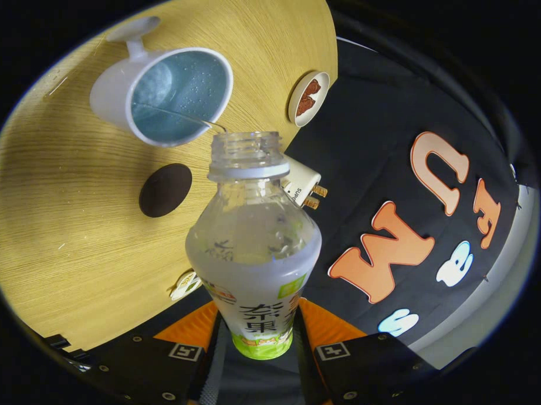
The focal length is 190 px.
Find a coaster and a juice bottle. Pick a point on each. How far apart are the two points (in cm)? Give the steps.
Coaster: pixel (165, 190), depth ≈ 29.3 cm
Juice bottle: pixel (254, 258), depth ≈ 6.8 cm
Offset in the image plane ≈ 17.4 cm
Depth offset = 29.3 − 6.8 = 22.5 cm
Straight-line distance = √(offset in the image plane² + depth offset²) = √(17.4² + 22.5²) = 28.4 cm
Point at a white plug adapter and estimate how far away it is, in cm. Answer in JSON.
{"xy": [303, 184], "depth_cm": 36.7}
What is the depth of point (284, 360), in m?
0.749
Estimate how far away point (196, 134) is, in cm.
12.4
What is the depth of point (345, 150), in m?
0.588
